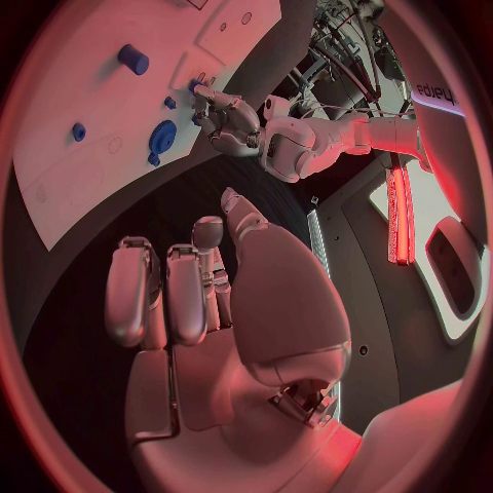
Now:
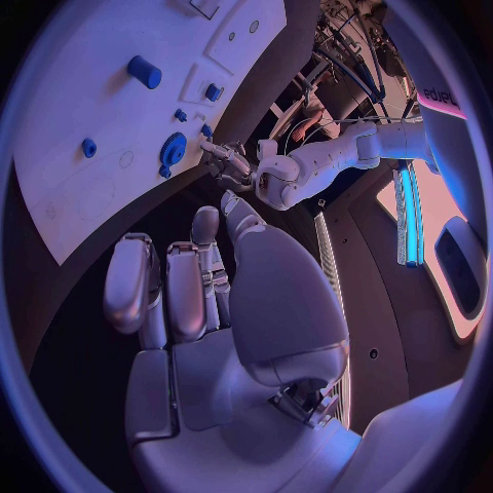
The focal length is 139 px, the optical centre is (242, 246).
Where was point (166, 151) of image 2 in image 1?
[155, 138]
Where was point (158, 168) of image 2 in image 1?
[147, 156]
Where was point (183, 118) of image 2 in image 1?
[172, 106]
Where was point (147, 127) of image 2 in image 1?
[136, 114]
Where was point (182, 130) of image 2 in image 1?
[171, 118]
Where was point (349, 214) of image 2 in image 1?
[342, 212]
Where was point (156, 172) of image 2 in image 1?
[145, 159]
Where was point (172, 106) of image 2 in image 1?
[161, 93]
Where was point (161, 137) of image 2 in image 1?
[150, 124]
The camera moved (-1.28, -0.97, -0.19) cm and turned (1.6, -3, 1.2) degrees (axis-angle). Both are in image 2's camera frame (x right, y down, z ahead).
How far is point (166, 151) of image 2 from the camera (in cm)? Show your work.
Match in image 1: (155, 138)
Lens distortion: too large to triangulate
Depth by eye ~ 20.9 cm
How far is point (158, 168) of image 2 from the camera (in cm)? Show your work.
Match in image 1: (147, 156)
Lens distortion: too large to triangulate
Depth by eye ~ 23.8 cm
